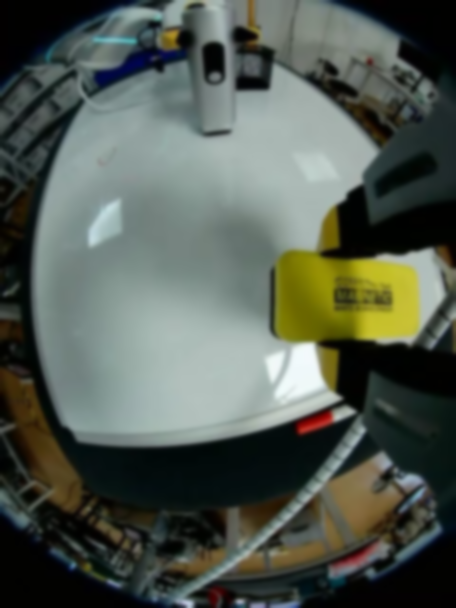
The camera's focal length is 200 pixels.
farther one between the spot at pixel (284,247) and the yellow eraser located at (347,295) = spot at pixel (284,247)
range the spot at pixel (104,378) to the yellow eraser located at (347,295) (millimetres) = 228
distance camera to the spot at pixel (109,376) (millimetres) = 170
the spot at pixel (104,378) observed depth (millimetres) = 170
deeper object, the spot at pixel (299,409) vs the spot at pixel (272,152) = spot at pixel (272,152)
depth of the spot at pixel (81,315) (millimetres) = 178
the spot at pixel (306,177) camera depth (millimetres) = 186
